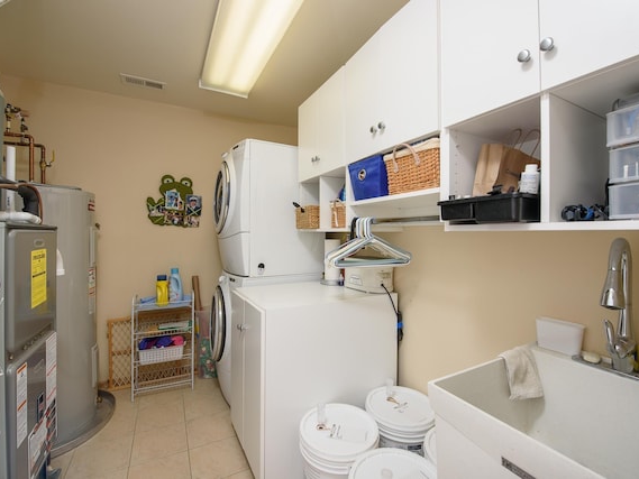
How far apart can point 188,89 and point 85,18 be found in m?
0.91

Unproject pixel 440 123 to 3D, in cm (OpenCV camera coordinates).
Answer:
(44, -42, 104)

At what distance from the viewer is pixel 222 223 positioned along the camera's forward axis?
8.04ft

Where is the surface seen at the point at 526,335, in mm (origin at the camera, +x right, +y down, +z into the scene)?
(876, 410, 1207)

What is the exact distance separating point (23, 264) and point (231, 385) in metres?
1.52

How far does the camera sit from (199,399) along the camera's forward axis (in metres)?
2.61

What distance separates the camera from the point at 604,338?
3.26 ft

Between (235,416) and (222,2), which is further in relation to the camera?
(235,416)

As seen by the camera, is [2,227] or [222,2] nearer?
[2,227]

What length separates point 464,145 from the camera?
1069 millimetres

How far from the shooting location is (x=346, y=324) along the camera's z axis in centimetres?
163

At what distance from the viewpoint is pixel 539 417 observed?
3.54 ft

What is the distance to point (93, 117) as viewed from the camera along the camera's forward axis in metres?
2.76

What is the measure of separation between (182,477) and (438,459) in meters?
1.71

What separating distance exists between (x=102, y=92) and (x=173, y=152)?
786 mm

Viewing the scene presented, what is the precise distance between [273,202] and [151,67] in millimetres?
1520

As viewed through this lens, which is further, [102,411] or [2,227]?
[102,411]

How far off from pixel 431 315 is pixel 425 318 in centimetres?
6

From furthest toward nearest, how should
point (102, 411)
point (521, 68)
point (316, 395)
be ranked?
point (102, 411), point (316, 395), point (521, 68)

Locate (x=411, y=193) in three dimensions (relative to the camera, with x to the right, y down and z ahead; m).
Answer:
(0.38, -0.19, 1.18)

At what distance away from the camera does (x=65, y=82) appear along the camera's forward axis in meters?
2.59

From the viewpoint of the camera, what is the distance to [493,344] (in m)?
1.32

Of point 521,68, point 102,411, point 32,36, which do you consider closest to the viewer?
point 521,68
